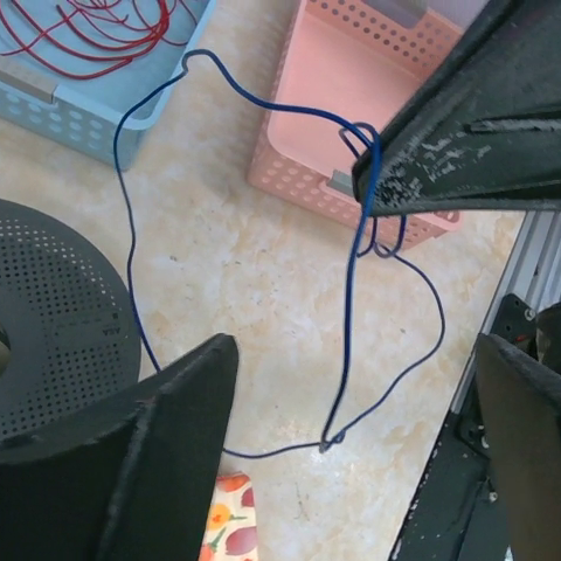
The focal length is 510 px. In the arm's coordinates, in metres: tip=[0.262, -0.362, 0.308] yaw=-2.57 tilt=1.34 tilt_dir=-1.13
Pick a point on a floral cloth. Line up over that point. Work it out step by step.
Floral cloth: pixel (228, 528)
Where the gripper would land: (175, 450)
Gap right in the image ~ 0.039 m
Gap up in the image ~ -0.054 m
Image right, in the arm's axes = (cos(yaw), sin(yaw)) = (cos(-2.57), sin(-2.57)) = (-0.841, -0.541)
Image up, in the arm's axes = (-sin(yaw), cos(yaw)) = (0.541, -0.841)
Move = gap right * image right + gap up * image up = 0.039 * (-0.841, -0.541) + (-0.054) * (0.541, -0.841) = (-0.062, 0.024) m
New position = tip + move = (0.262, -0.362) + (-0.062, 0.024) = (0.200, -0.338) m
Distance to move = sqrt((-0.062)**2 + 0.024**2) = 0.066 m
Lined up already (within 0.02 m)? 0.066 >= 0.02, so no
